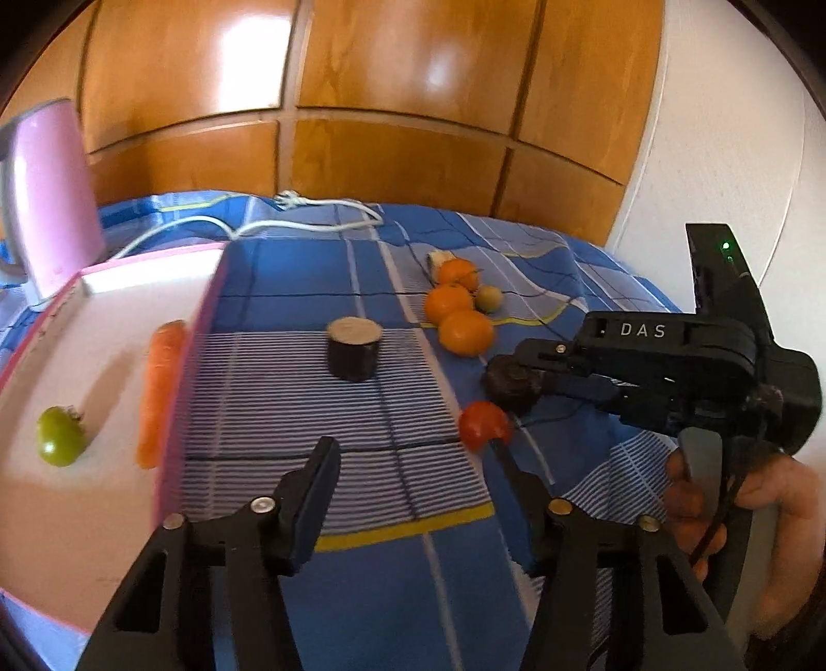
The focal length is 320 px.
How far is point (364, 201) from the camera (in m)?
0.477
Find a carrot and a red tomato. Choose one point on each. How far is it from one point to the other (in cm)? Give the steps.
Carrot: pixel (168, 341), depth ~ 14.1 cm
Red tomato: pixel (483, 422), depth ~ 15.4 cm
Difference across the image ~ 17.9 cm
Depth difference = 15.4 - 14.1 = 1.3 cm
Straight-line distance = sqrt(difference across the image**2 + depth difference**2) = sqrt(17.9**2 + 1.3**2) = 17.9 cm
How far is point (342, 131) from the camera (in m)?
0.385
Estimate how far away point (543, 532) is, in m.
0.065
